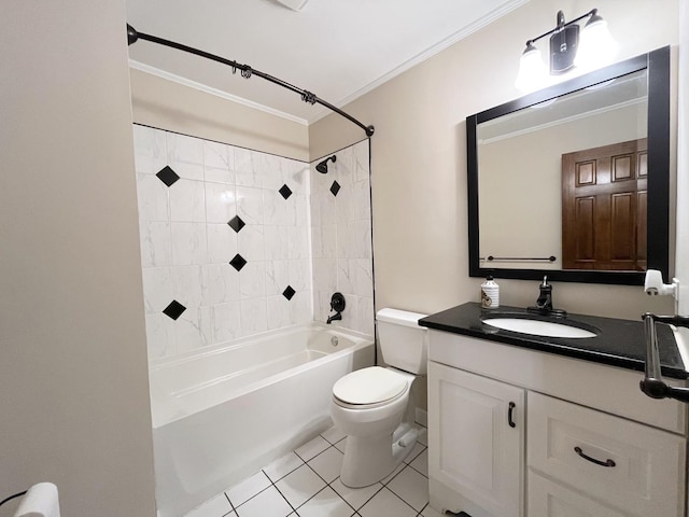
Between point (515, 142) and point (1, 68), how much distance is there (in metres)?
1.81

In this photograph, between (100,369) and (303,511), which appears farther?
(303,511)

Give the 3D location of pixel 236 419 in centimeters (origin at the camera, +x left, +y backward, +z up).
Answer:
(55, -139, -82)

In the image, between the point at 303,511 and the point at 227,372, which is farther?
the point at 227,372

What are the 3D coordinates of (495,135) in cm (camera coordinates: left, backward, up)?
(-78, -141, 63)

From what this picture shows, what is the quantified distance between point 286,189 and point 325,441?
1.92 m

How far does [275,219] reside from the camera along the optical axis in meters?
2.34

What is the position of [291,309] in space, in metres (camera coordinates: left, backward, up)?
(0.48, -2.45, -0.46)

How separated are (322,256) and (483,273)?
1.38 metres

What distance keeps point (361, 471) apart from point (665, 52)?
6.94 ft

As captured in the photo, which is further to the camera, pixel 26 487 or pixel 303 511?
pixel 303 511

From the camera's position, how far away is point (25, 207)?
68cm

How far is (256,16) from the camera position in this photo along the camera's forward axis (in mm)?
1355

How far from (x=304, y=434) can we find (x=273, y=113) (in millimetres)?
2393

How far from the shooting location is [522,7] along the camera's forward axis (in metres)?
1.28

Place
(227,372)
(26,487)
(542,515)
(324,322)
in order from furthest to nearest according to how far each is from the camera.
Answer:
(324,322), (227,372), (542,515), (26,487)

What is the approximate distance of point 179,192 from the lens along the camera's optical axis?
6.15 ft

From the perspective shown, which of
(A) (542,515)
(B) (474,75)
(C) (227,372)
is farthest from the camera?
(C) (227,372)

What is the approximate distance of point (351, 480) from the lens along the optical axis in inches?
53.1

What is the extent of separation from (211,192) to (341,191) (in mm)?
983

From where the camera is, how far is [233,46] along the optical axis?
1.58 metres

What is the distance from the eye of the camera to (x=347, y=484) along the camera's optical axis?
4.44 ft

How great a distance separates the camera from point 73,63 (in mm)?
735
